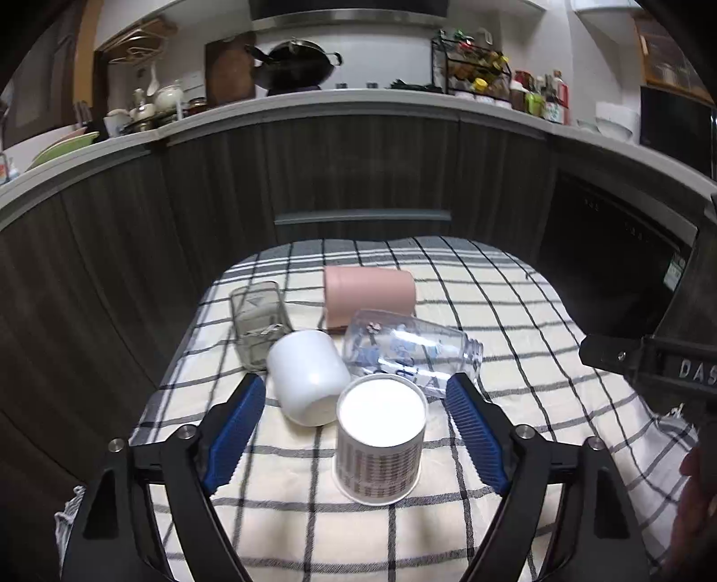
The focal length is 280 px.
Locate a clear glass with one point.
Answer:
(258, 323)

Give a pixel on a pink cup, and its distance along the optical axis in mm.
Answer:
(370, 293), 305 mm

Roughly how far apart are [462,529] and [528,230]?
1041 millimetres

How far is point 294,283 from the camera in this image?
0.422 m

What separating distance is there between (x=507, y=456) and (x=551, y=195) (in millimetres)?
1069

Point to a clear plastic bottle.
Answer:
[403, 347]

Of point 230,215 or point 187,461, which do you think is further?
point 230,215

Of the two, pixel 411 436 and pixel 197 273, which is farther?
pixel 197 273

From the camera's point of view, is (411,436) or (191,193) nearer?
(411,436)

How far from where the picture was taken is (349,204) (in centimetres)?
83.3

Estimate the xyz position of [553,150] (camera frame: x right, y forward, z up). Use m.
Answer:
(0.709, 0.682, 0.551)

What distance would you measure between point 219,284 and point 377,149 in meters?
0.598

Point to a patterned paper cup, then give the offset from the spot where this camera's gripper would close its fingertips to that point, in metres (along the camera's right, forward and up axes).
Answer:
(380, 441), offset (0.013, -0.003, -0.036)

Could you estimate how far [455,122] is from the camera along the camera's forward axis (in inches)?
26.23

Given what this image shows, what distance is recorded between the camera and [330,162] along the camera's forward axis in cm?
74.4

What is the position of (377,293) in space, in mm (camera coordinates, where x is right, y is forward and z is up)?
(24, 307, 11)

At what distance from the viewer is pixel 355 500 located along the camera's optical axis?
0.172m

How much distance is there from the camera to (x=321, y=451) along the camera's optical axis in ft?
0.687

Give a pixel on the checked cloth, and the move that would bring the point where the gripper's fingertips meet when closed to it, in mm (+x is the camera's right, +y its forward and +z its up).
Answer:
[516, 314], offset (232, 220, 19)

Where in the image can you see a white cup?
[309, 376]

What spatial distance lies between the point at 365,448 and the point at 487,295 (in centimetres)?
33.7

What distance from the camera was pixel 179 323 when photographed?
0.854m

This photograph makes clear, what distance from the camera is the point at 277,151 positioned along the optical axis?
2.326 feet
